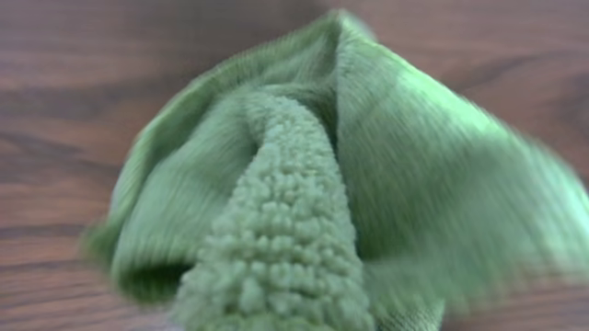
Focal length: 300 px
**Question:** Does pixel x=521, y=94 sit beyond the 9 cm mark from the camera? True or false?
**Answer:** true

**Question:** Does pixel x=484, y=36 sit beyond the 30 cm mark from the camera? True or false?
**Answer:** false

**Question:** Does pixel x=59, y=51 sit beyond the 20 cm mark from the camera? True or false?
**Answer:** false

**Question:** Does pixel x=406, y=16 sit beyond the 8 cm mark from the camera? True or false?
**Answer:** true

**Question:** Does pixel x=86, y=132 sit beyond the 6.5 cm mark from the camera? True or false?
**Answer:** true

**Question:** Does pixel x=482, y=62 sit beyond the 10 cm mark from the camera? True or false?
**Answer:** true

